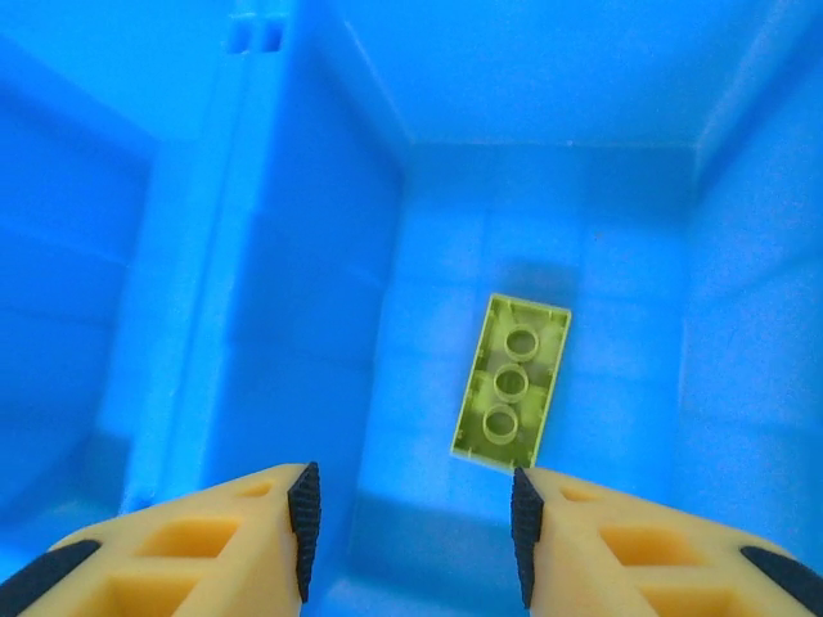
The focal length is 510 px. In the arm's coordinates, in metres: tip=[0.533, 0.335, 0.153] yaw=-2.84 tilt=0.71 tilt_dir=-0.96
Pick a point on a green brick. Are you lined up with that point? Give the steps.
Green brick: at (504, 411)
Spot straight below the gripper: (484, 451)
Offset right in the image ≈ 0.008 m
Offset up in the image ≈ 0.014 m
Image right, in the arm's axes = (cos(yaw), sin(yaw)) = (cos(-2.84), sin(-2.84)) = (-0.955, -0.297)
Image up, in the arm's axes = (-sin(yaw), cos(yaw)) = (0.297, -0.955)
Move = offset right × image right + offset up × image up = 0.008 × (-0.955, -0.297) + 0.014 × (0.297, -0.955) = (-0.003, -0.016) m
Goal = tip + move = (0.533, 0.335) + (-0.003, -0.016) = (0.530, 0.319) m
Distance to move = √((-0.003)² + (-0.016)²) = 0.016 m
Lined up (within 0.02 m)? 0.016 < 0.02, so yes
